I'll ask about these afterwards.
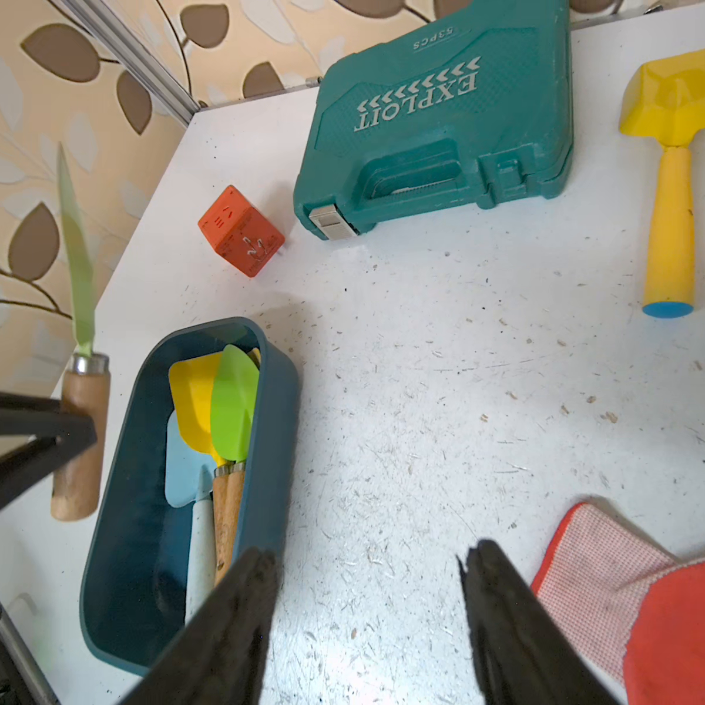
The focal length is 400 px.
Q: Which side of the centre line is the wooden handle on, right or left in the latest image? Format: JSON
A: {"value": "right"}
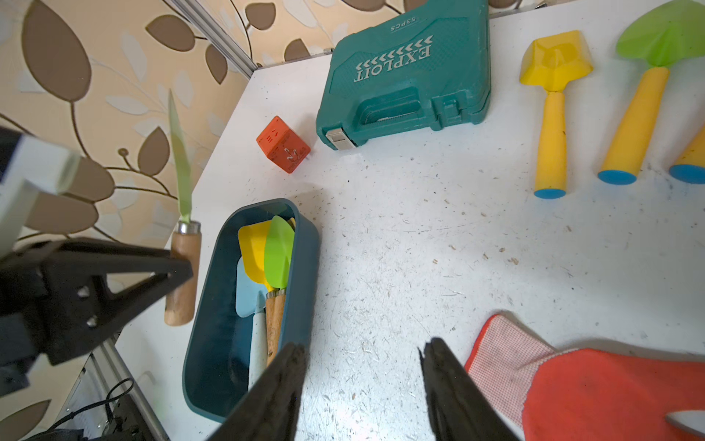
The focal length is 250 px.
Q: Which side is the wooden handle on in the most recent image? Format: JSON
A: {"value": "right"}
